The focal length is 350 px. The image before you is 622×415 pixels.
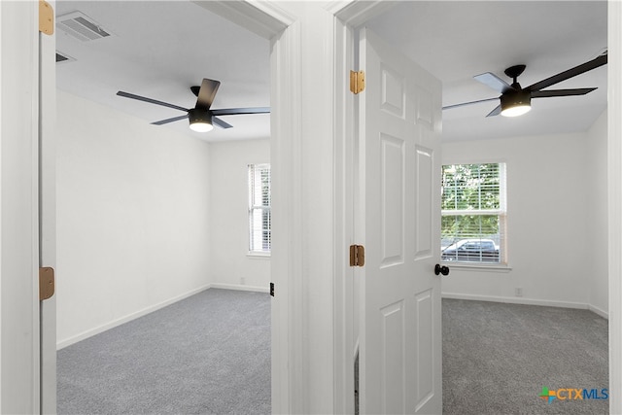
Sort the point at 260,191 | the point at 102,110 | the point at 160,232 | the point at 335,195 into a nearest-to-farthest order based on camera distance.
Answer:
the point at 335,195 < the point at 102,110 < the point at 160,232 < the point at 260,191

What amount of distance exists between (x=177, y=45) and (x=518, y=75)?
2665 mm

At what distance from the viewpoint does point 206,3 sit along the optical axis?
1.30m

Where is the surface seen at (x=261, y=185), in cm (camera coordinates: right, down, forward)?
(-80, -36, 562)

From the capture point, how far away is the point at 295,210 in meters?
1.49

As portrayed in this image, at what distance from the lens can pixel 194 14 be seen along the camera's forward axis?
2062 millimetres

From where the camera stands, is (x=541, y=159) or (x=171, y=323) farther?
(x=541, y=159)

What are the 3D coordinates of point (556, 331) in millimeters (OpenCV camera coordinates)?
(2604, 1320, 3680)

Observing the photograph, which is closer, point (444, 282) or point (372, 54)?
point (372, 54)

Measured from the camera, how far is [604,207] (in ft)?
13.1

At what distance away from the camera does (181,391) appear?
8.05 feet

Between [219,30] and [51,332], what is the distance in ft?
6.63

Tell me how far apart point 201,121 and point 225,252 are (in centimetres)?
297

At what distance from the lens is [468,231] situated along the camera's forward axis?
17.1ft

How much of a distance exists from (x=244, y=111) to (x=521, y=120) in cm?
329

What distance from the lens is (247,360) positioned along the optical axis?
295 centimetres

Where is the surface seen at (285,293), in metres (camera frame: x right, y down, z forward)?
(-0.11, 0.37, 1.49)

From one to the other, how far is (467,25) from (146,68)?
95.2 inches

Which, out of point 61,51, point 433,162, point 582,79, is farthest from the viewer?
point 582,79

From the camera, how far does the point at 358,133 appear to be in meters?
1.56

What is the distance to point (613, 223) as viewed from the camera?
2.75ft

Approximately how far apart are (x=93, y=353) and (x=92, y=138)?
7.05ft

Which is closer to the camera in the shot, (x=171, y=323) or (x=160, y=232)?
(x=171, y=323)
